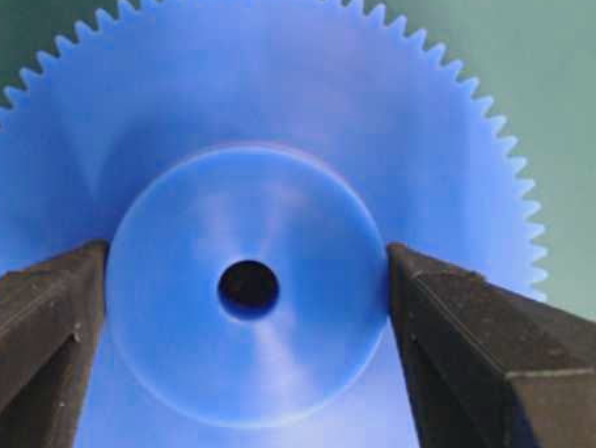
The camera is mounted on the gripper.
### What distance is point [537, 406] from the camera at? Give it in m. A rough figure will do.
0.09 m.

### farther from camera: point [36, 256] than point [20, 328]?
Yes.

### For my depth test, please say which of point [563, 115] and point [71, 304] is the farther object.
Point [563, 115].

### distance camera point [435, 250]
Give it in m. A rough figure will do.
0.18 m.

